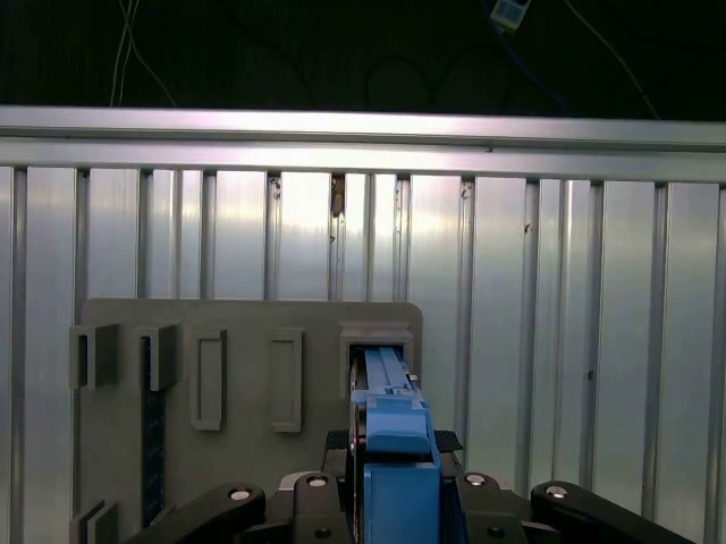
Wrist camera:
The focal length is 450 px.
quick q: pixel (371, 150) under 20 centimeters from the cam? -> no
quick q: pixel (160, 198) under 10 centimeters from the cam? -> no
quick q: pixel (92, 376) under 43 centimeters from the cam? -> yes
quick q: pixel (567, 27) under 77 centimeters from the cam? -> no
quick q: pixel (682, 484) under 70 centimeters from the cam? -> yes
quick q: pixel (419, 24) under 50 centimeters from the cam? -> no
